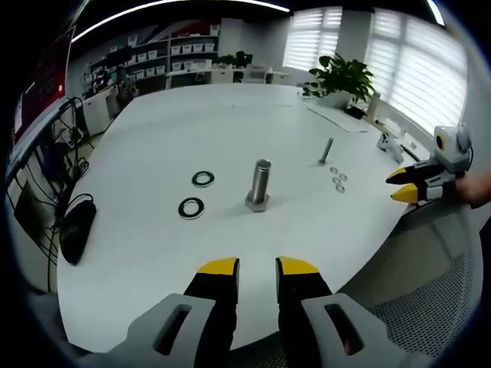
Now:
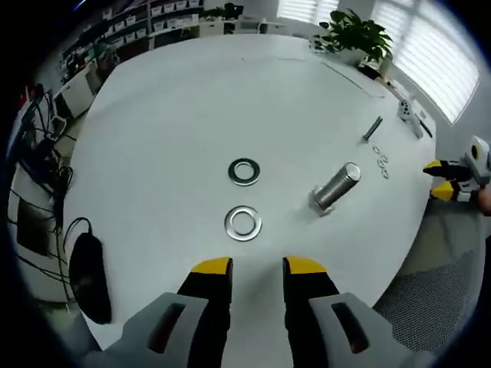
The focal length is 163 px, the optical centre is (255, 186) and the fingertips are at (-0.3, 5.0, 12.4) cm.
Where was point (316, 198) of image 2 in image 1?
[249, 196]
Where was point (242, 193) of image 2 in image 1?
[197, 191]
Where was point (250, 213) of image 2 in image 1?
[198, 203]
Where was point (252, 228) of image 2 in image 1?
[196, 212]
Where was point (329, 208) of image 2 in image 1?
[262, 206]
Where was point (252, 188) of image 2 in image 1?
[205, 189]
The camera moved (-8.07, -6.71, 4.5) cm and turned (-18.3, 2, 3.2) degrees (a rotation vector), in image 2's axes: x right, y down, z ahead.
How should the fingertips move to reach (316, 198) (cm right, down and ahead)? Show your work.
In image 1: (249, 196)
Lens distortion: small
With the camera's turn undone = (249, 196) rotated by (18.3, -2, -3.2) degrees = (242, 143)
Parallax in x = 242 − 316 = -74 px
Pixels from centre = 242 − 255 = -13 px
Depth = (focal length × move right − pixels from centre × move ahead) / parallax = (163 × (-8.07) − (-13) × 4.5) / (-74) = (-1315.41 − (-58.5)) / (-74) = -1256.91 / (-74) = 17.0 cm
Right of the camera ≈ 6.7 cm
Down from the camera ≈ 1.3 cm
From the fingertips = (right, down, depth) − fingertips = (6.7, 1.3, 17.0) − (-0.3, 5.0, 12.4) = (7.0, -3.7, 4.6) cm
Is that point where the fingertips would close? no
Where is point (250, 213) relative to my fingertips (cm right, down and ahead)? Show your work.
In image 1: (198, 203)
Lens distortion: small
With the camera's turn undone = (198, 203) rotated by (18.3, -2, -3.2) degrees = (190, 154)
Parallax in x = 190 − 250 = -60 px
Pixels from centre = 190 − 255 = -65 px
Depth = (focal length × move right − pixels from centre × move ahead) / parallax = (163 × (-8.07) − (-65) × 4.5) / (-60) = (-1315.41 − (-292.5)) / (-60) = -1022.91 / (-60) = 17.0 cm
Right of the camera = (x − centre x) × depth / focal length = (250 − 255) × 17.0 / 163 = -0.5 cm
Down from the camera = (y − centre y) × depth / focal length = (213 − 186) × 17.0 / 163 = 2.8 cm
From the fingertips = (right, down, depth) − fingertips = (-0.5, 2.8, 17.0) − (-0.3, 5.0, 12.4) = (-0.2, -2.2, 4.6) cm
Is that point where the fingertips would close? no
